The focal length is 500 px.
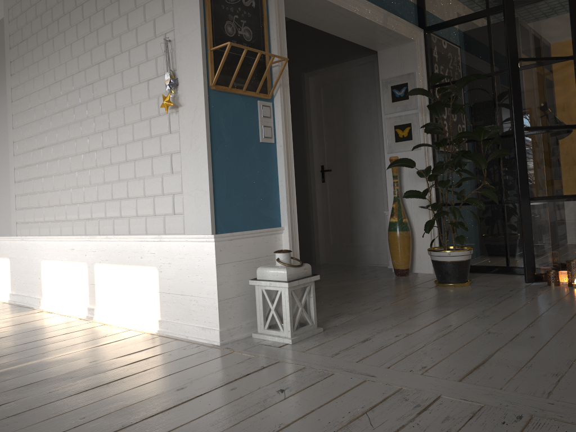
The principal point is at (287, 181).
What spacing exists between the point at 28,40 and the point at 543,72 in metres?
4.24

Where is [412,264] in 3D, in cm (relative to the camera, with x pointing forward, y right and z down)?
(482, 121, 80)

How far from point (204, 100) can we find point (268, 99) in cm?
54

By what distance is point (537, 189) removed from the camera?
3911 millimetres

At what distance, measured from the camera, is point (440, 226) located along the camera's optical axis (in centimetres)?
478

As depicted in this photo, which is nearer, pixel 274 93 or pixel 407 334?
pixel 407 334

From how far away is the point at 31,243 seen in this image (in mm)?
4254

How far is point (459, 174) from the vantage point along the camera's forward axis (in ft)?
12.9

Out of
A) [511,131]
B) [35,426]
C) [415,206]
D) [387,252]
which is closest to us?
[35,426]

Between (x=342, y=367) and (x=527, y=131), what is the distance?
2.68m

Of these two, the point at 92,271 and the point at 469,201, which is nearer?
the point at 92,271

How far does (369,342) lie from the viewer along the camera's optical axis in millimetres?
2553

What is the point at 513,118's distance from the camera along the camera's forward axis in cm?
392

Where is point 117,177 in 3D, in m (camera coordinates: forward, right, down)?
(3.31, -1.14, -0.03)

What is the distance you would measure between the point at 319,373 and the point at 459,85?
283 cm

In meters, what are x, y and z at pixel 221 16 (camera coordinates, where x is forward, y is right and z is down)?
(2.88, -0.39, -0.96)

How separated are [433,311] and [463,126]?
6.95ft

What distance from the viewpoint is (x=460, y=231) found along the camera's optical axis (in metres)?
4.67

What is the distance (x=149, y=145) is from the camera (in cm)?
307

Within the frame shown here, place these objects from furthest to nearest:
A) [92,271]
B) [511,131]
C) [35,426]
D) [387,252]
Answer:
[387,252], [511,131], [92,271], [35,426]

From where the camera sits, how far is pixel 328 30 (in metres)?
4.33

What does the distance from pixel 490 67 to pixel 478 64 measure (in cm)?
11

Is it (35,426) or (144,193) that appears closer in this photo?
(35,426)
